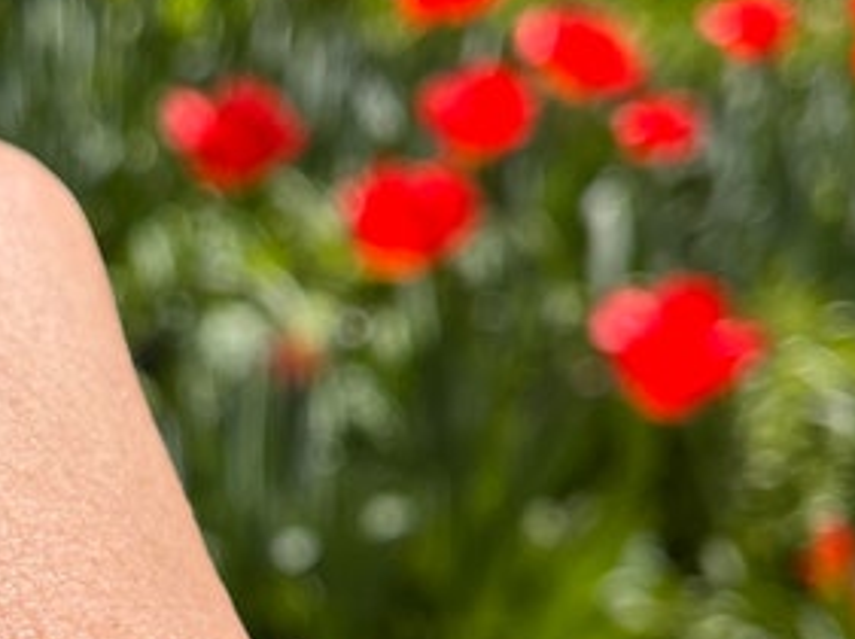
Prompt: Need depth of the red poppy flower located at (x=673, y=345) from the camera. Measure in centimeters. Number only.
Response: 133

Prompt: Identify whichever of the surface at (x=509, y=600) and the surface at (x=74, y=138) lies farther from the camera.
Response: surface at (x=74, y=138)

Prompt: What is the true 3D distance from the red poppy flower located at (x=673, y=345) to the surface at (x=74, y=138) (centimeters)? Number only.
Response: 36

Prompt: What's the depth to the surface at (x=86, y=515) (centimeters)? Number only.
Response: 72

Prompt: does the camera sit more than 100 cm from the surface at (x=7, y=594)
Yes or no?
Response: no

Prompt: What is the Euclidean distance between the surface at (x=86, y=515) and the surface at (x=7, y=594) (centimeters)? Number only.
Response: 3

